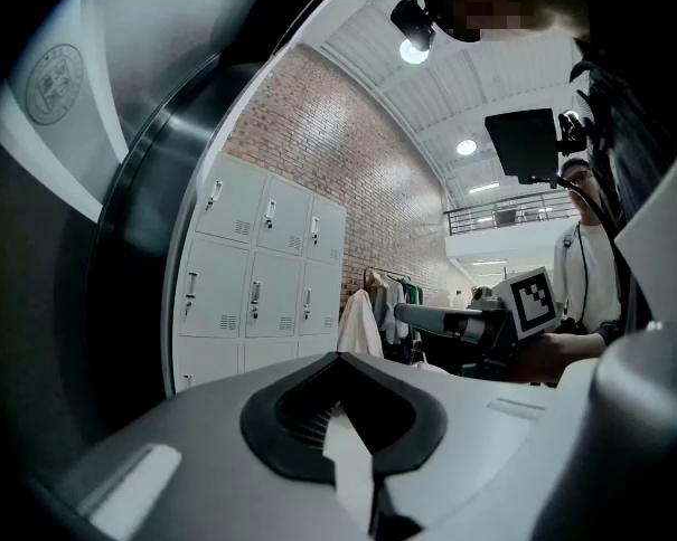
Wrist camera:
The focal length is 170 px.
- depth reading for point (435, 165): 4.72 m
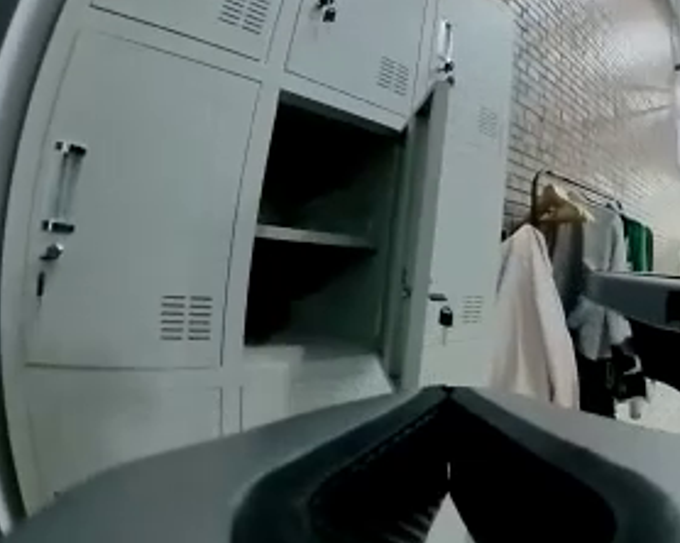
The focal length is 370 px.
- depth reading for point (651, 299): 0.19 m
